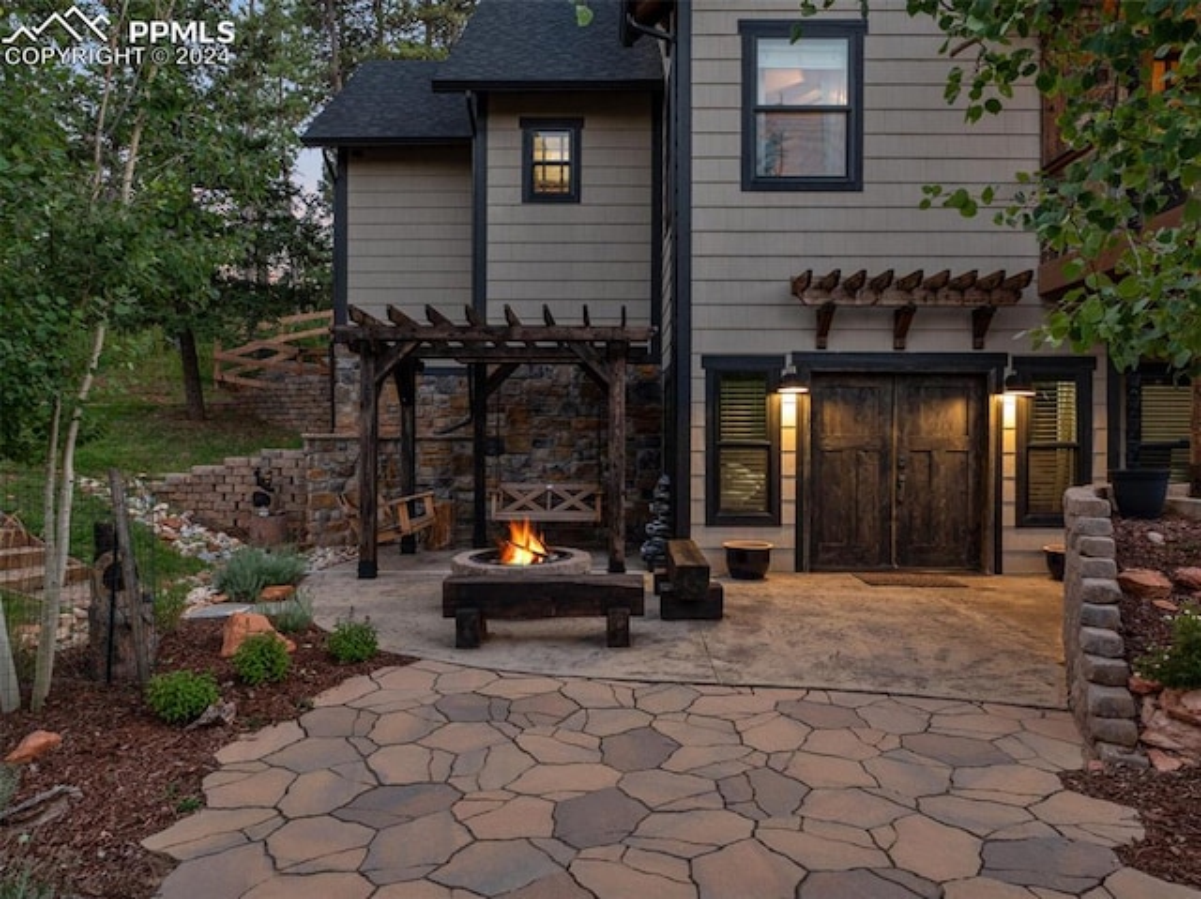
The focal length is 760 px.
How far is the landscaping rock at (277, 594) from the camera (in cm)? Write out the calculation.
Endpoints: (260, 594), (295, 592)
Physical size ≈ 32.2 cm
Apparent size = sqrt((295 - 260)^2 + (594 - 592)^2) = 35 px
Depth = focal length * physical size / apparent size = 760 * 32.2 / 35 = 699.2 cm
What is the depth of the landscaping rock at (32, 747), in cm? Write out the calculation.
Endpoints: (5, 762), (57, 732)
Physical size ≈ 28.2 cm
Apparent size = sqrt((57 - 5)^2 + (762 - 732)^2) = 60 px
Depth = focal length * physical size / apparent size = 760 * 28.2 / 60 = 357.2 cm
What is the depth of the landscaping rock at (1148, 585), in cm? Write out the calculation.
Endpoints: (1117, 578), (1172, 586)
Physical size ≈ 32.9 cm
Apparent size = sqrt((1172 - 1117)^2 + (586 - 578)^2) = 56 px
Depth = focal length * physical size / apparent size = 760 * 32.9 / 56 = 446.5 cm
